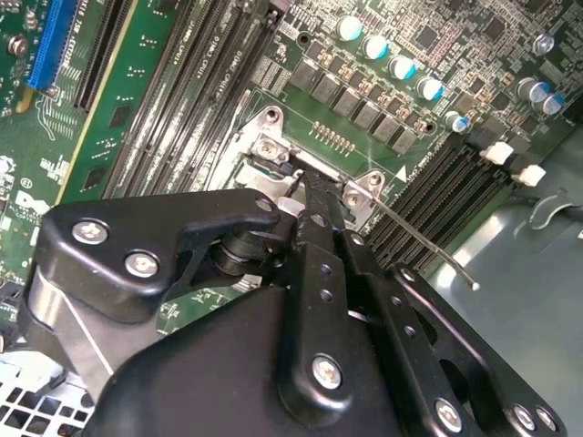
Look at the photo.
| nearer item, the point at <182, 198> vs the thin locking lever at <424, 239> | The point at <182, 198>. |
| measured depth of the point at <194, 156> | 161 mm. |
| less depth (the point at <211, 285> vs the point at <519, 197>) | The point at <211, 285>. |
| Euclidean the thin locking lever at <424, 239>–the point at <212, 74> | 127 mm. |
